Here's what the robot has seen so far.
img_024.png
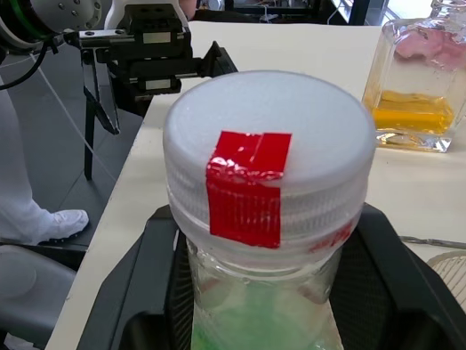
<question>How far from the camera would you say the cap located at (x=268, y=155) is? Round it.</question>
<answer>6 centimetres</answer>
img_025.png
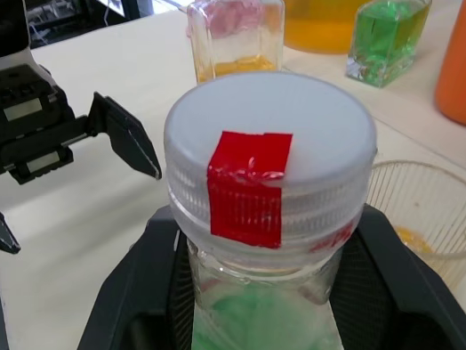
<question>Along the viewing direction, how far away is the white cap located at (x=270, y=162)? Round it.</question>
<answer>5 centimetres</answer>
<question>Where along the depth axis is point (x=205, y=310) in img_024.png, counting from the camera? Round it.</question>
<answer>8 centimetres</answer>
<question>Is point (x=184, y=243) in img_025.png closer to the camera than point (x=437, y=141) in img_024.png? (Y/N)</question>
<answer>Y</answer>
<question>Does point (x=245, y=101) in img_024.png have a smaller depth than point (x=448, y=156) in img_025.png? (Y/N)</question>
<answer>Y</answer>
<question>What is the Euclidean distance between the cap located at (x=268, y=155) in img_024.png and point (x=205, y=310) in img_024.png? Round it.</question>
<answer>4 centimetres</answer>
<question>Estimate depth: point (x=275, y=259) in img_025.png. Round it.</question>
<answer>6 centimetres</answer>
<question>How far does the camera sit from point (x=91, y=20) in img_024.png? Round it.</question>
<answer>31 centimetres</answer>
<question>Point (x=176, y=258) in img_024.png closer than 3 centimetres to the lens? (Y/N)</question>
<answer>N</answer>
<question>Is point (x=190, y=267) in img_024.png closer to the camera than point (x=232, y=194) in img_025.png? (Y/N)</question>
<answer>N</answer>
